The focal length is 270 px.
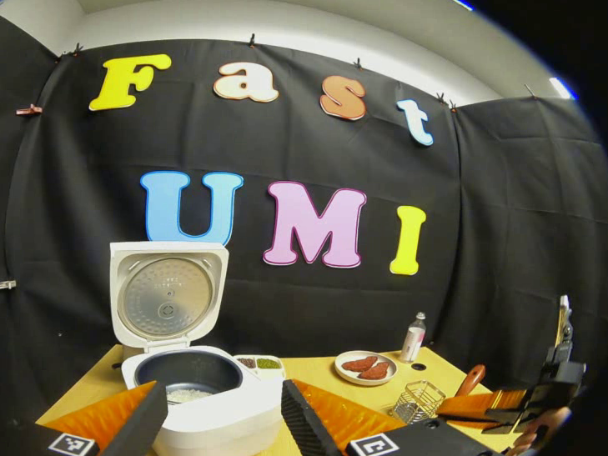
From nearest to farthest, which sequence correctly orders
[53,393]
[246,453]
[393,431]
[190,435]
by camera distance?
[393,431]
[190,435]
[246,453]
[53,393]

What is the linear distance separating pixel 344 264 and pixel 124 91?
104.1 cm

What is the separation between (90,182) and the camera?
0.651m

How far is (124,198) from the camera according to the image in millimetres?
692

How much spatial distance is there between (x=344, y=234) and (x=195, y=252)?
21.73 inches

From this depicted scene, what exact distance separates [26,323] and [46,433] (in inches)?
39.12

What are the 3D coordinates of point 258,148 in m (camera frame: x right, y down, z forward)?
(-0.132, -0.292, 0.819)

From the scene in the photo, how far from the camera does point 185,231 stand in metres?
0.753

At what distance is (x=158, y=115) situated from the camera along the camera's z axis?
2.375 ft

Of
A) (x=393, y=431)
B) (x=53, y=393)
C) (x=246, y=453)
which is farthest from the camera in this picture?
(x=53, y=393)

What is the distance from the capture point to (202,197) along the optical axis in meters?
0.768

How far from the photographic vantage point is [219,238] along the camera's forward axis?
78.4 centimetres

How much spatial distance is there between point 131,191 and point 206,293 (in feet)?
1.584

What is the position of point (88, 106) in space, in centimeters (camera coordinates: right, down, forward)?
(-70.7, -55.6, 64.0)

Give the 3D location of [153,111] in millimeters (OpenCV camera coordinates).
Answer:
(-457, -473, 718)

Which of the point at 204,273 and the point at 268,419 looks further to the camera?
the point at 204,273

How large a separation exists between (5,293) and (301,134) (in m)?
1.197

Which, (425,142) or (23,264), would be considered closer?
(23,264)

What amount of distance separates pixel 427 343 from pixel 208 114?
1361 mm

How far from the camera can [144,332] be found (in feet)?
1.393

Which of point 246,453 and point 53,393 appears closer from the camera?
point 246,453

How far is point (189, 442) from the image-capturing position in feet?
0.684

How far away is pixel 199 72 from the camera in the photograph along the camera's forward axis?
0.762m
